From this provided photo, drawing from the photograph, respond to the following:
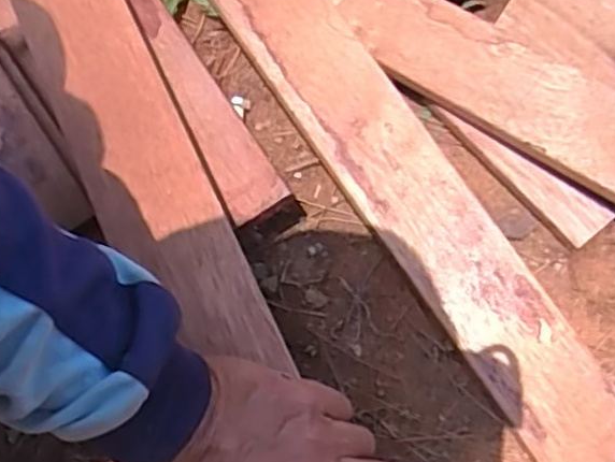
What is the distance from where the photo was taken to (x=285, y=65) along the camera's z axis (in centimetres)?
44.6

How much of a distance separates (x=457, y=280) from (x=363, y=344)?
70mm

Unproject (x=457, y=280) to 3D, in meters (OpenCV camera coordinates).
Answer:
(0.090, 0.031, 0.403)

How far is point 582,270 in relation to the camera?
1.401 ft

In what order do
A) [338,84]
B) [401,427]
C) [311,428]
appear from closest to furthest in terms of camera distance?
[311,428] < [401,427] < [338,84]

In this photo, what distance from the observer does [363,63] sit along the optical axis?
0.450 m

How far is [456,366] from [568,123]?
0.167 metres

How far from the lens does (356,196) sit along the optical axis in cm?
42.3

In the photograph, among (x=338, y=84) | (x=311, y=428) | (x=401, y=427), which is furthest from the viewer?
(x=338, y=84)

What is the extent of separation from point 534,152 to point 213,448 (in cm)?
27.1

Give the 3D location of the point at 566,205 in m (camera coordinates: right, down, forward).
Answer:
(0.166, -0.015, 0.435)

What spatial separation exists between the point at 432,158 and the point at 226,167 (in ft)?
0.419

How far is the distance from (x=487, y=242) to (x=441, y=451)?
130 mm

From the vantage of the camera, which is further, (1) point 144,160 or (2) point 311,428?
(1) point 144,160

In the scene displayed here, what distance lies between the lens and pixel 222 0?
0.460 meters

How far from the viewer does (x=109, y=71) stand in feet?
1.399

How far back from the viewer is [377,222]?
0.414 meters

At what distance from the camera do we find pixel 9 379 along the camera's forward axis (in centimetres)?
24.1

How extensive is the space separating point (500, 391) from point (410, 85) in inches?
8.20

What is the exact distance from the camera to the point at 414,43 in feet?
1.534

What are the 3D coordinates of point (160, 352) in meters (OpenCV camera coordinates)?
(-0.060, 0.050, 0.275)

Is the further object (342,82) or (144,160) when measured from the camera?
(342,82)

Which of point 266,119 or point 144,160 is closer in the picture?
point 144,160
